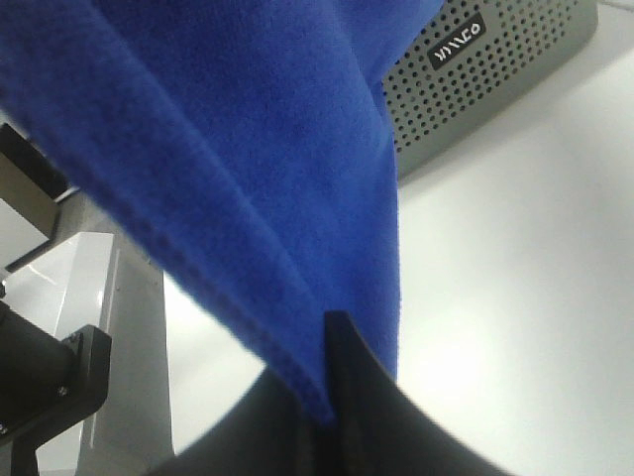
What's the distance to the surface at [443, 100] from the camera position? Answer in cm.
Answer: Approx. 44.1 centimetres.
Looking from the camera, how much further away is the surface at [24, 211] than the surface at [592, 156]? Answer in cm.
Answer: Approx. 194.8 centimetres.
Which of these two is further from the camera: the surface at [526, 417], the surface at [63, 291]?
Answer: The surface at [63, 291].
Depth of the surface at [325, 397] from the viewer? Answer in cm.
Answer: Approx. 8.6 centimetres.
